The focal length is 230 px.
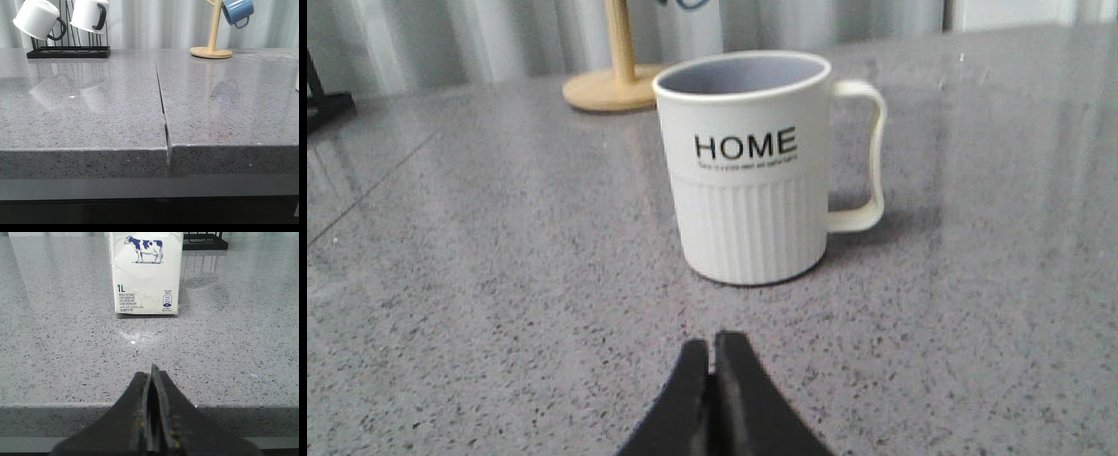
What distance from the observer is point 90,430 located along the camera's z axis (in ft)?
0.213

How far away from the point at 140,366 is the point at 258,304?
19.8 centimetres

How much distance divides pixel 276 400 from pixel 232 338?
8.1 centimetres

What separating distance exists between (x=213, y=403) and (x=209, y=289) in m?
0.224

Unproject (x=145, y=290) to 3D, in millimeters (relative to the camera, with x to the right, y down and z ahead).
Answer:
(-5, -49, 255)

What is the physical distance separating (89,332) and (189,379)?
0.396 feet

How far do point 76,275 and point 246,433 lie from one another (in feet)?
1.154

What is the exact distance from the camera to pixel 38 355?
21.6cm

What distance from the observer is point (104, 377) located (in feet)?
0.628

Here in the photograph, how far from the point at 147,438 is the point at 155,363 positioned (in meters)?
0.129

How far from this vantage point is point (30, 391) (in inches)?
7.04

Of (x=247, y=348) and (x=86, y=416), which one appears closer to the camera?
(x=86, y=416)

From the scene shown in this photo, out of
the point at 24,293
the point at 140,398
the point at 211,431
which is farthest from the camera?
the point at 24,293

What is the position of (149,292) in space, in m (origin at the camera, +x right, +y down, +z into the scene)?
(0.000, -0.046, 0.257)

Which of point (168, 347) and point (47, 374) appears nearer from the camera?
point (47, 374)

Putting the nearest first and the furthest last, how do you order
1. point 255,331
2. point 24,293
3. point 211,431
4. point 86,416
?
1. point 211,431
2. point 86,416
3. point 255,331
4. point 24,293

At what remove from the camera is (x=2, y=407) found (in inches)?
6.60

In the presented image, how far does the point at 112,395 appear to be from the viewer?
0.574 ft

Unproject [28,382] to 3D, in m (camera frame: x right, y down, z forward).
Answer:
(-0.098, 0.040, 0.186)

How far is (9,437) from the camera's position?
18.0cm

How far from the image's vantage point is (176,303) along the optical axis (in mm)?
266

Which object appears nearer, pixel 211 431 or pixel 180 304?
pixel 211 431

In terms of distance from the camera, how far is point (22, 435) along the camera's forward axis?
0.590ft
